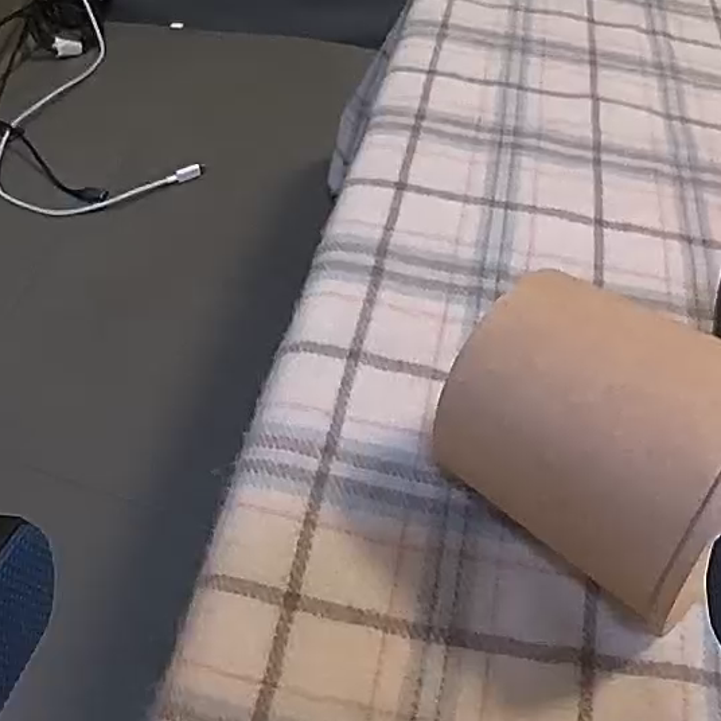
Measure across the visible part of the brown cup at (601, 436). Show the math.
Real span ≈ 7.2 cm
Edge pixels: (536, 538), (677, 320)
Span in the image = √((677 − 536)² + (538 − 320)²) = 260 px
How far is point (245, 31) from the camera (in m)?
0.914
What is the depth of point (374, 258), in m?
0.355
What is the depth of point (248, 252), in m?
0.660
